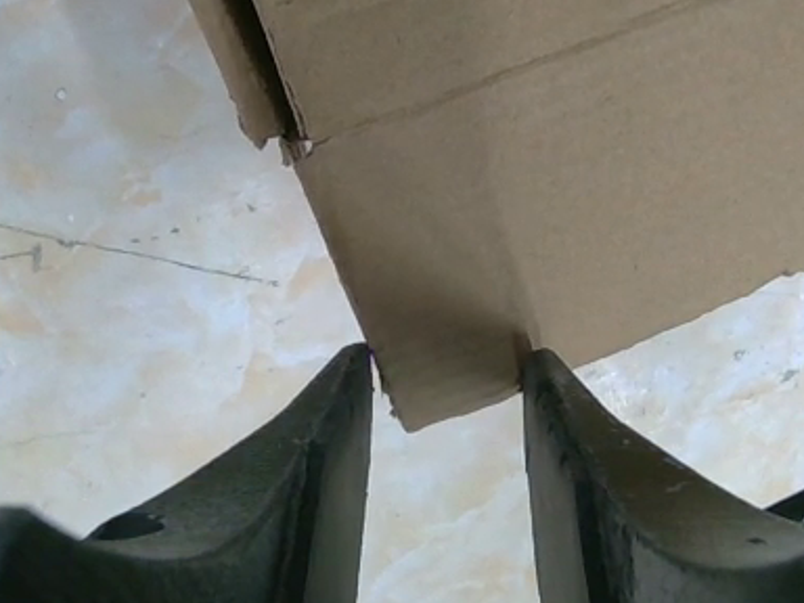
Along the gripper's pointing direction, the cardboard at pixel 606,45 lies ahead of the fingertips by 2.9 cm.
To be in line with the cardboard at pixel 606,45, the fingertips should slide 2.3 cm to the right.
